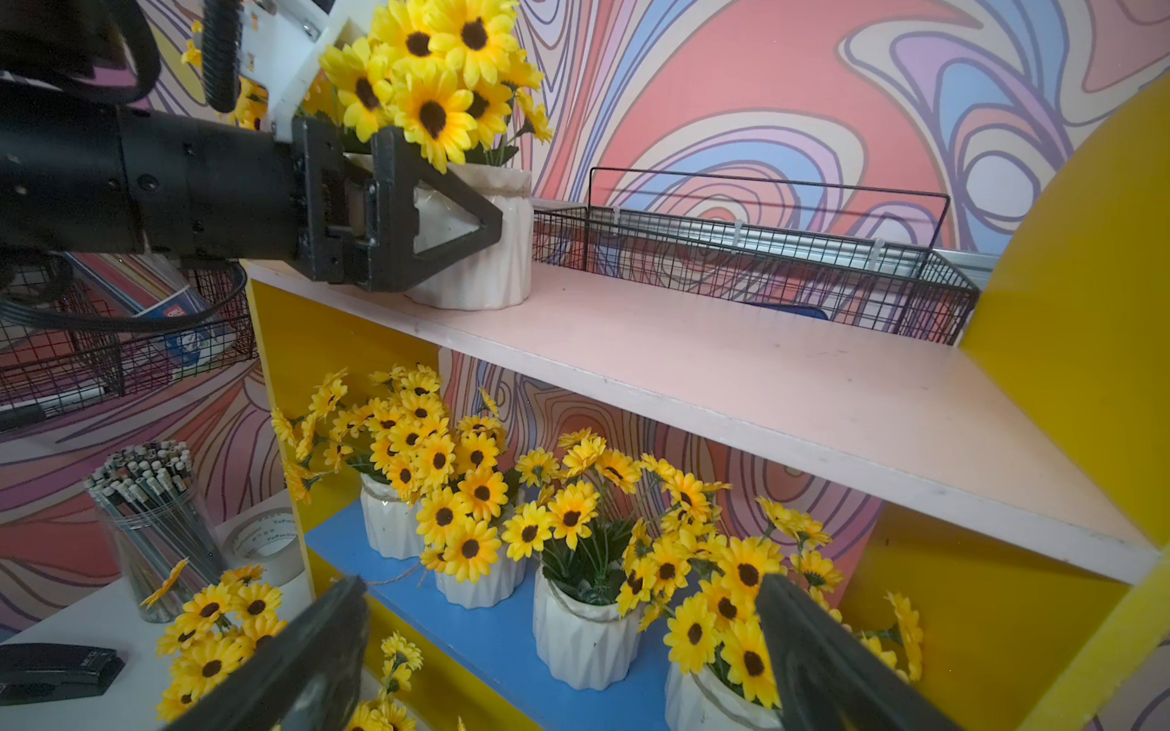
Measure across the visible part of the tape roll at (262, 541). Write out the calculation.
Physical size ≈ 10.6 cm
Edges: (253, 516), (283, 584)
Size in pixels = √((283 - 253)² + (584 - 516)²) = 74 px
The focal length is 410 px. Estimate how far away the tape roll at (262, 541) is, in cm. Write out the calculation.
Depth = focal length × physical size / size in pixels = 410 × 10.6 / 74 = 58.7 cm
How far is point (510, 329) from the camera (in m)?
0.241
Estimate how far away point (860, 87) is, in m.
0.413
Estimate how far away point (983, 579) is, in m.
0.185
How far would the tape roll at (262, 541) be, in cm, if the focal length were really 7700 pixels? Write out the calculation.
Depth = focal length × physical size / size in pixels = 7700 × 10.6 / 74 = 1103.0 cm
